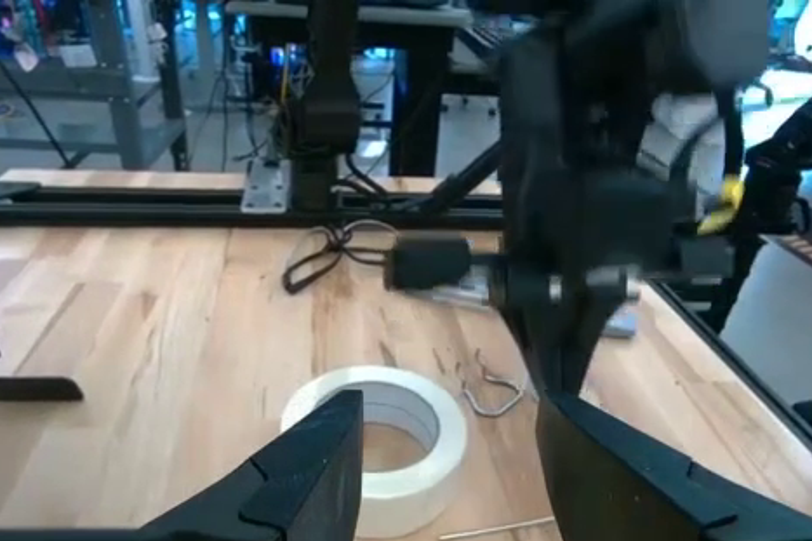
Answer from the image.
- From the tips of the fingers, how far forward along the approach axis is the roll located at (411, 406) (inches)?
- 9.5 inches
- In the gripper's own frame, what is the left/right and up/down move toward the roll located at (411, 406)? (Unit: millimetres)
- left: 10 millimetres and down: 130 millimetres
